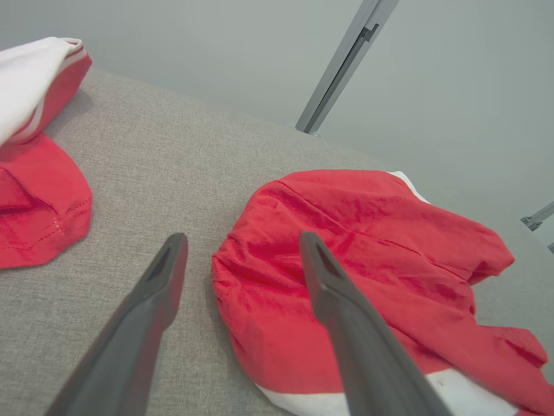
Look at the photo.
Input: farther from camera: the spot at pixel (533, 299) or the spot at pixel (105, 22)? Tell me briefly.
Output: The spot at pixel (105, 22) is the farther one.
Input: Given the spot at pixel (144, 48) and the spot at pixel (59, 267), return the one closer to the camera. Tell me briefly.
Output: the spot at pixel (59, 267)
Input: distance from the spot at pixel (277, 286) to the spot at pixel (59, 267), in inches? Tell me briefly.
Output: Looks like 4.8 inches.
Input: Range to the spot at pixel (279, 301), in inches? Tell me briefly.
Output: Maybe 6.5 inches.
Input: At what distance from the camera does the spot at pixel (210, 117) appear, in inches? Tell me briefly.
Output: Around 12.8 inches.
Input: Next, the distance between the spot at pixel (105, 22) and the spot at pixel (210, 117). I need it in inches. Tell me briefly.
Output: Roughly 14.7 inches in a straight line.
